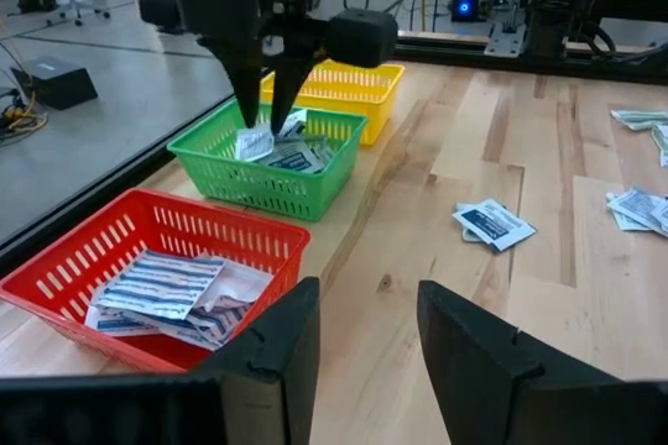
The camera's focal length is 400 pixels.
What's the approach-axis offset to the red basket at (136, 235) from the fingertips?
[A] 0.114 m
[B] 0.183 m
[B]

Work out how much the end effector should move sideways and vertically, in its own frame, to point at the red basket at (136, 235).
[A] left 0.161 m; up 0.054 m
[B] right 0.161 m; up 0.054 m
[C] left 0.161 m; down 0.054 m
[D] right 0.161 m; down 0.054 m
[C]

